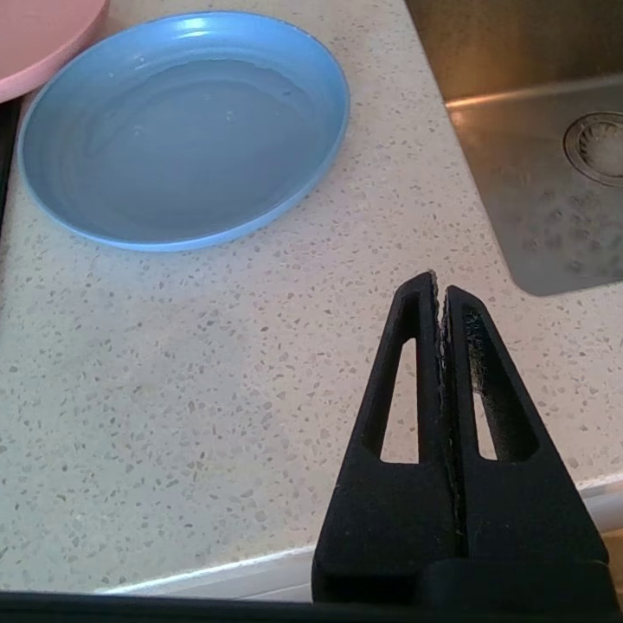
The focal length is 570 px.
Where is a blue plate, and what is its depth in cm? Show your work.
Position in the image: (183, 131)
Edges: (22, 174), (347, 89)
Size in pixels = sqrt((347 - 22)^2 + (174 - 89)^2) = 336 px
Actual size ≈ 20.3 cm
Distance from the camera = focal length * actual size / size in pixels = 570 * 20.3 / 336 = 34.4 cm
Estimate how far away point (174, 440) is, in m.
0.285
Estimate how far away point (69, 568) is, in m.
0.259
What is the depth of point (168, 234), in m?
0.333
